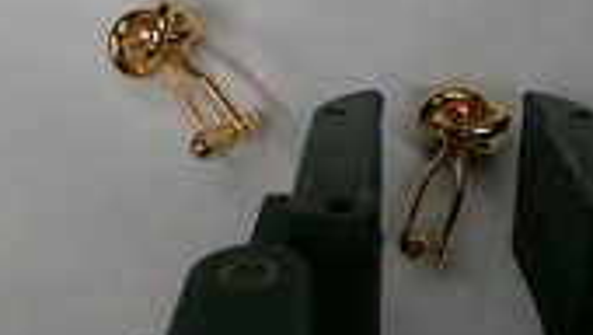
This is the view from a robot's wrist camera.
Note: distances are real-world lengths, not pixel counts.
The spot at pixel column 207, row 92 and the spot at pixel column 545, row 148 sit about 6 cm from each other.
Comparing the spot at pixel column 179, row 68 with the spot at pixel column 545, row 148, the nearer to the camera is the spot at pixel column 545, row 148.
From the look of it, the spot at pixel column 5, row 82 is 13 cm from the camera.
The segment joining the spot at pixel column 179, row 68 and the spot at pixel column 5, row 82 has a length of 3 cm.
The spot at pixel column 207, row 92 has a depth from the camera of 12 cm.
